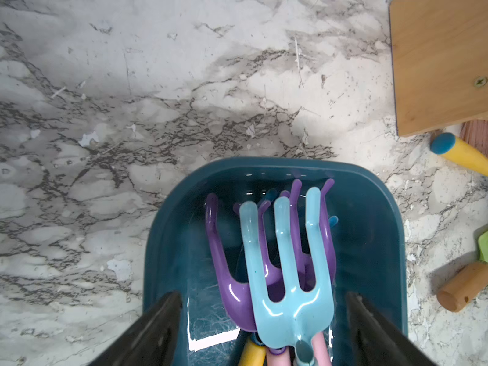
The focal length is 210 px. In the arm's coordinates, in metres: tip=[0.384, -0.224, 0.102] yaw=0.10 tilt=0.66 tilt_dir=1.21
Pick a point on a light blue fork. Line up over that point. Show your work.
Light blue fork: at (290, 321)
Spot straight below the gripper: (249, 287)
Gap right in the image ≈ 0.024 m
Gap up in the image ≈ -0.020 m
Image right, in the arm's axes = (cos(yaw), sin(yaw)) = (cos(0.10), sin(0.10)) = (0.995, 0.100)
Image up, in the arm's axes = (-sin(yaw), cos(yaw)) = (-0.100, 0.995)
Move = gap right × image right + gap up × image up = 0.024 × (0.995, 0.100) + (-0.020) × (-0.100, 0.995) = (0.026, -0.018) m
New position = tip + move = (0.384, -0.224) + (0.026, -0.018) = (0.410, -0.242) m
Distance to move = √(0.026² + (-0.018)²) = 0.032 m
Lined up already (within 0.02 m)? 0.032 ≥ 0.02, so no
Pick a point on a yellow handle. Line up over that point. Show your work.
Yellow handle: at (449, 146)
Spot straight below the gripper: (249, 287)
Gap right in the image ≈ 0.242 m
Gap up in the image ≈ 0.107 m
Image right, in the arm's axes = (cos(yaw), sin(yaw)) = (cos(0.10), sin(0.10)) = (0.995, 0.100)
Image up, in the arm's axes = (-sin(yaw), cos(yaw)) = (-0.100, 0.995)
Move = gap right × image right + gap up × image up = 0.242 × (0.995, 0.100) + 0.107 × (-0.100, 0.995) = (0.230, 0.131) m
New position = tip + move = (0.384, -0.224) + (0.230, 0.131) = (0.614, -0.093) m
Distance to move = √(0.230² + 0.131²) = 0.265 m
Lined up already (within 0.02 m)? 0.265 ≥ 0.02, so no
